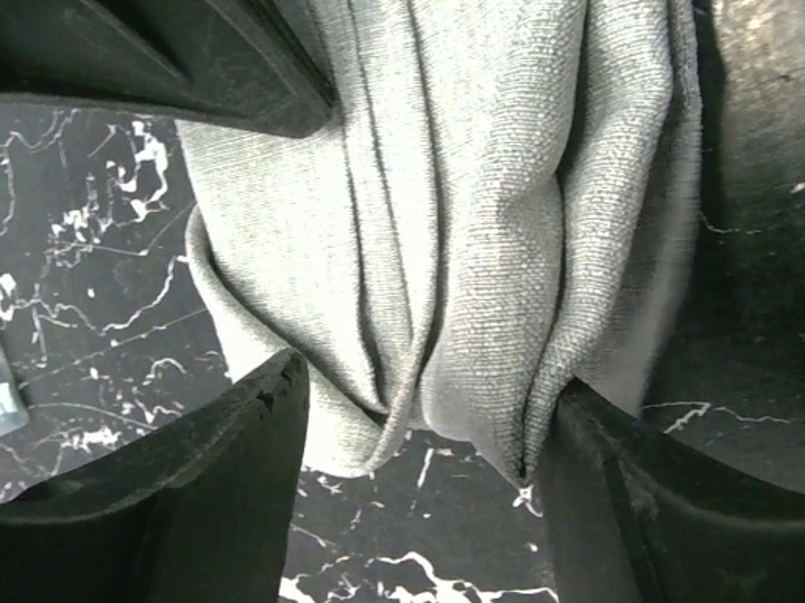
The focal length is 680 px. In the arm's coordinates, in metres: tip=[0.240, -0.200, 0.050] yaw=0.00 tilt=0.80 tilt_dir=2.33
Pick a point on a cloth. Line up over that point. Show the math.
Cloth: pixel (445, 243)
Going straight down, the gripper lands at: (451, 343)
Error right in the picture ≈ -0.014 m
Error up in the picture ≈ 0.019 m
Picture right, in the arm's axes = (cos(yaw), sin(yaw)) = (cos(0.00), sin(0.00)) = (1.000, 0.000)
Picture up, in the arm's axes = (-sin(yaw), cos(yaw)) = (0.000, 1.000)
Move = error right × picture right + error up × picture up = -0.014 × (1.000, 0.000) + 0.019 × (0.000, 1.000) = (-0.014, 0.019) m
Target = tip + move = (0.240, -0.200) + (-0.014, 0.019) = (0.226, -0.181) m
Distance to move = √((-0.014)² + 0.019²) = 0.024 m
Already lined up (within 0.02 m)? 0.024 ≥ 0.02, so no
